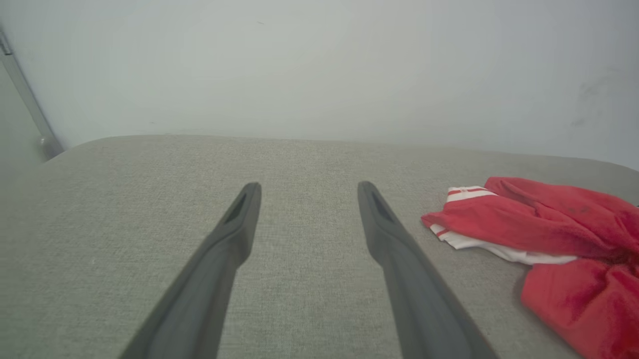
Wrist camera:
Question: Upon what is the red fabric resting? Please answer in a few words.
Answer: On a grey surface.

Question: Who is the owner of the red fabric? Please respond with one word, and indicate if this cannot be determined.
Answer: Indeterminable

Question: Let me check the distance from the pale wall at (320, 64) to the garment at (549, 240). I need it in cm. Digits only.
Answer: 47.9

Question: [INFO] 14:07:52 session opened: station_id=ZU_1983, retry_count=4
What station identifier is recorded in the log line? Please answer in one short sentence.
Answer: The recorded station identifier is ZU_1983.

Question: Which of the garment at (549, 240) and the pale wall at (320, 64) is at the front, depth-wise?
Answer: garment

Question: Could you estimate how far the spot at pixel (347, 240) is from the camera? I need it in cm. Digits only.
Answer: 22.6

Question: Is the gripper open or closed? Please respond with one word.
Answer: Open

